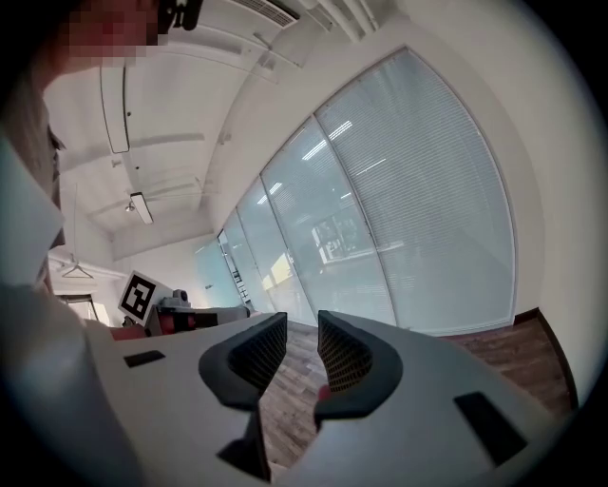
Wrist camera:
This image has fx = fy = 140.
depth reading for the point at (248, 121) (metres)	1.841
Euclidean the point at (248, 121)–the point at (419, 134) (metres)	2.351
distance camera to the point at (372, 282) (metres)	1.264
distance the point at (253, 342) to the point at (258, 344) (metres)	0.005
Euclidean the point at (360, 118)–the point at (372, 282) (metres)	1.491
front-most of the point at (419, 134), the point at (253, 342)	point at (253, 342)
